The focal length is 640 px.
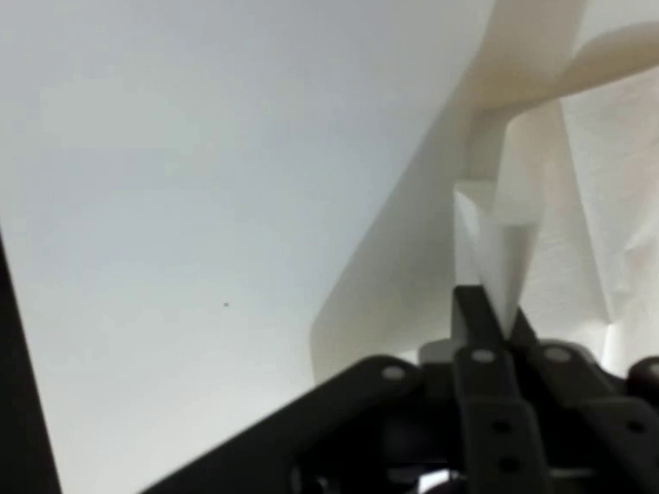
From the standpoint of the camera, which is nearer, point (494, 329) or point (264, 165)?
point (494, 329)

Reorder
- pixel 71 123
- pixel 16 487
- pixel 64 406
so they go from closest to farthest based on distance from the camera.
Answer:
1. pixel 71 123
2. pixel 64 406
3. pixel 16 487

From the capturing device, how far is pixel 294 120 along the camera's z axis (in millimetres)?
171

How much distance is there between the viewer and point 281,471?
9.4 cm

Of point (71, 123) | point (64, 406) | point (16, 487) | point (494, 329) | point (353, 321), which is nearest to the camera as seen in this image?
point (494, 329)

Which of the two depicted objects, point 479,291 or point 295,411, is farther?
point 479,291

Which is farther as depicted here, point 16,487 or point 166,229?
point 16,487

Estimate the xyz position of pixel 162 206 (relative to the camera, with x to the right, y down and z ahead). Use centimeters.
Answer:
(-4.8, -1.2, 18.7)

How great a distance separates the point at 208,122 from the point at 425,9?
0.207ft

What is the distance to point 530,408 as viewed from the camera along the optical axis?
100 millimetres

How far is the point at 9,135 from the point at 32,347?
0.244 ft

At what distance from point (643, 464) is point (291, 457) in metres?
0.051

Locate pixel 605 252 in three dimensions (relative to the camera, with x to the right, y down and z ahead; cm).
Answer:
(8.2, 0.2, 18.6)

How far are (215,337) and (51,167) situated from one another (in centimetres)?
7.1

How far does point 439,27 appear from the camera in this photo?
0.157 m

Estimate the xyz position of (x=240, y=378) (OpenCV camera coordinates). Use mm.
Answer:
(-30, 45, 218)

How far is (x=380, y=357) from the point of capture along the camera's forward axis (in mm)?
126

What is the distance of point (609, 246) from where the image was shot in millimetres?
185

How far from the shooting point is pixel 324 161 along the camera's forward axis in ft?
0.580

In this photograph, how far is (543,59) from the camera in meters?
0.159

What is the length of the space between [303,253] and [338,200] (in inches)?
0.82

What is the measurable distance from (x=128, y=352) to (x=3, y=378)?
404mm

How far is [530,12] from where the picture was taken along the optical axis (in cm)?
15.4
